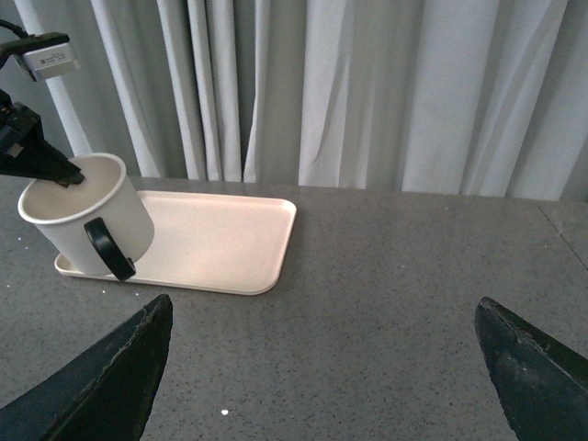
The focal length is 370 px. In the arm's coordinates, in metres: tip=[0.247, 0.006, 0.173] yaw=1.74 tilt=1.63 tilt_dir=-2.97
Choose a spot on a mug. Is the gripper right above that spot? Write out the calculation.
Mug: pixel (96, 220)
Spot straight below the gripper: below the image
Error right in the image ≈ -0.186 m
Error up in the image ≈ 0.209 m
Image right, in the arm's axes = (cos(yaw), sin(yaw)) = (cos(1.74), sin(1.74)) = (-0.168, 0.986)
Image up, in the arm's axes = (-sin(yaw), cos(yaw)) = (-0.986, -0.168)
Move = error right × image right + error up × image up = -0.186 × (-0.168, 0.986) + 0.209 × (-0.986, -0.168) = (-0.175, -0.219) m
Goal = tip + move = (0.247, 0.006) + (-0.175, -0.219) = (0.072, -0.213) m
Length of the move = √((-0.175)² + (-0.219)²) = 0.280 m
Lined up (within 0.02 m)? 0.280 ≥ 0.02, so no
